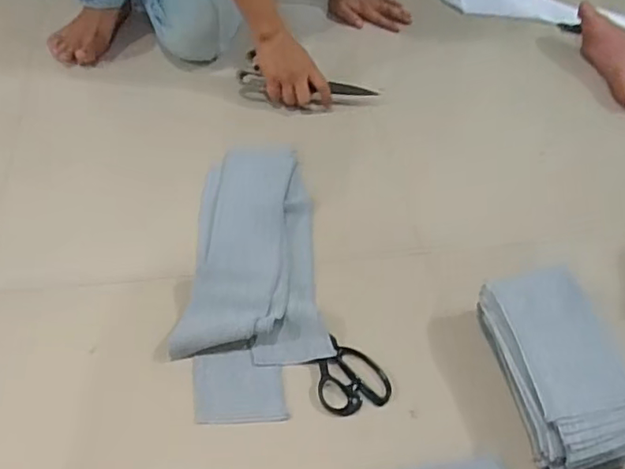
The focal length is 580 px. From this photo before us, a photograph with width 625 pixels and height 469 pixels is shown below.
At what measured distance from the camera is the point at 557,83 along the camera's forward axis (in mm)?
1173

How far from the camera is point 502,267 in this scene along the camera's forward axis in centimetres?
77.7

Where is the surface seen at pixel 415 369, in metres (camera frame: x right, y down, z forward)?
(0.124, 0.163, 0.696)

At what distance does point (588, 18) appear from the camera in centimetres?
118.5

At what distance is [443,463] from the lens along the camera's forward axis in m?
0.61

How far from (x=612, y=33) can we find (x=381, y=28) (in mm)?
458

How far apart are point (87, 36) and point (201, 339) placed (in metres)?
0.70

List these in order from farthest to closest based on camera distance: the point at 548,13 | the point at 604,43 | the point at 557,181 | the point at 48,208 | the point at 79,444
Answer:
1. the point at 548,13
2. the point at 604,43
3. the point at 557,181
4. the point at 48,208
5. the point at 79,444

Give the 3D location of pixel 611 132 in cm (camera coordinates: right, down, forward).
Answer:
(56.0, -19.1, 108.0)

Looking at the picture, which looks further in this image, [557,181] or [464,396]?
[557,181]

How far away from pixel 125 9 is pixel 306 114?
0.48 meters

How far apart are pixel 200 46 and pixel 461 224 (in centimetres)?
57.4

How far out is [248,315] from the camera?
0.70 m

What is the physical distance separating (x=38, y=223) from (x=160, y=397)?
403 mm

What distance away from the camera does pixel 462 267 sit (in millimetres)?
791

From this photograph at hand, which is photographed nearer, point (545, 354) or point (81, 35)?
point (545, 354)

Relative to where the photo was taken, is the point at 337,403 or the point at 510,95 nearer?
the point at 337,403

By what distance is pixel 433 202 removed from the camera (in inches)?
35.86

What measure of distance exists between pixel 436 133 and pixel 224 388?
0.69 m

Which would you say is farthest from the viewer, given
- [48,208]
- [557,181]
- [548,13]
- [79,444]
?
[548,13]

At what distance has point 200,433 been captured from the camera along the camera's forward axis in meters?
0.63

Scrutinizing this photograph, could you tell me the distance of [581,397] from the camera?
1.985 ft

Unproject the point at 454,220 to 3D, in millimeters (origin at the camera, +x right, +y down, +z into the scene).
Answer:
(213, -21, 868)
